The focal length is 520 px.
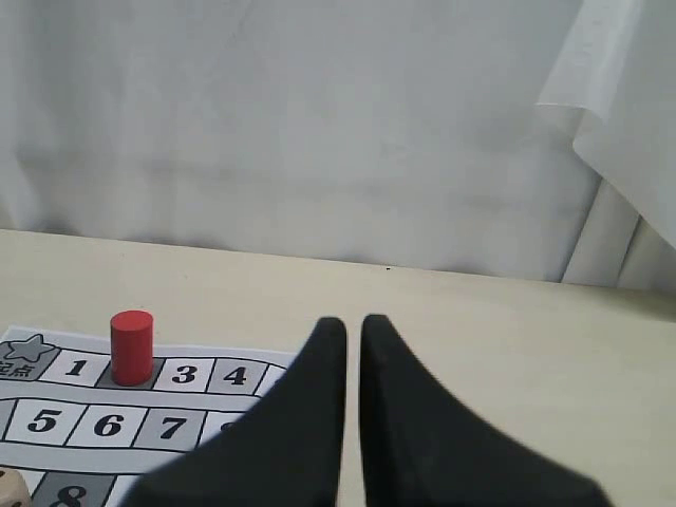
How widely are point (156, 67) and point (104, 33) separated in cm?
6.8

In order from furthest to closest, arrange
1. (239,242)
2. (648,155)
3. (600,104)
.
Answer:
(239,242) → (648,155) → (600,104)

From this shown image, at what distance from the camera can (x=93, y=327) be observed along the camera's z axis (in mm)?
517

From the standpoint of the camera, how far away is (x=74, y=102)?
65.1cm

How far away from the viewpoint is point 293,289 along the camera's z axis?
64.4 cm

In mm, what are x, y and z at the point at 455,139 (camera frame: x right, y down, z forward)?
(156, -121, 682)

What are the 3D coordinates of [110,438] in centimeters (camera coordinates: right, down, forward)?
(-16.8, 15.3, 39.0)

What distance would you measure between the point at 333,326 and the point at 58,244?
67.7 centimetres

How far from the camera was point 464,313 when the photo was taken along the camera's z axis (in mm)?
647

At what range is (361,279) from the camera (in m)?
0.699

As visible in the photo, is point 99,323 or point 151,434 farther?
point 99,323

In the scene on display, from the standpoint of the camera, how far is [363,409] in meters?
0.105

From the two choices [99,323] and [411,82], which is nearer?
[99,323]

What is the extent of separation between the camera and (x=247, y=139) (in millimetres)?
676

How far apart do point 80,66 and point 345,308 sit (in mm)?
433

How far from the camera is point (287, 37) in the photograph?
0.628m

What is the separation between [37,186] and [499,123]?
608 mm

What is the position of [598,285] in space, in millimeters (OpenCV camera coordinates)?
(386, 79, 774)

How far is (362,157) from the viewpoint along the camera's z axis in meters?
0.688

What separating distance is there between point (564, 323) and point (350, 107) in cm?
38.4

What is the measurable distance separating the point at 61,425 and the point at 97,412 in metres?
0.026

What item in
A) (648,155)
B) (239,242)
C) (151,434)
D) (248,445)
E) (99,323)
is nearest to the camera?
(248,445)

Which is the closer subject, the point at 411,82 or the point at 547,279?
the point at 411,82
